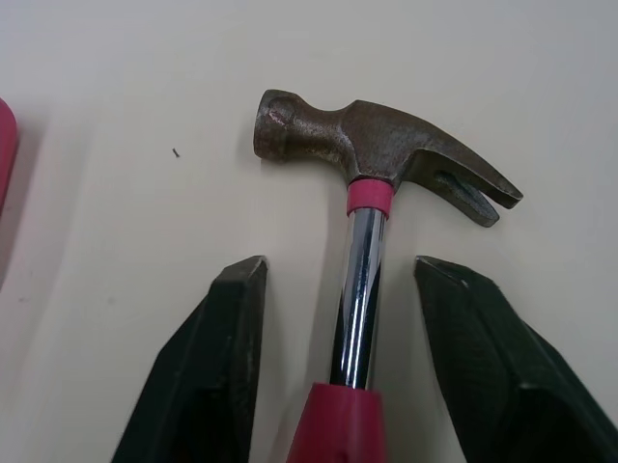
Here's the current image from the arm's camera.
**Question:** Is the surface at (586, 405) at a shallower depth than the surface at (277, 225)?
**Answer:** Yes.

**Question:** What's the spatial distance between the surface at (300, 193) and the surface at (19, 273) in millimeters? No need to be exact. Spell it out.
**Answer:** Eighty-two millimetres.

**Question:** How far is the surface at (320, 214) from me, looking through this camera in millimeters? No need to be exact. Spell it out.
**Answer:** One hundred twelve millimetres.

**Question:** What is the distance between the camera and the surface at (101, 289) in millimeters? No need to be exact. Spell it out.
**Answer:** One hundred three millimetres.

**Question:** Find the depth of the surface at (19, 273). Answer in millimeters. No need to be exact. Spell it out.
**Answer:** One hundred four millimetres.

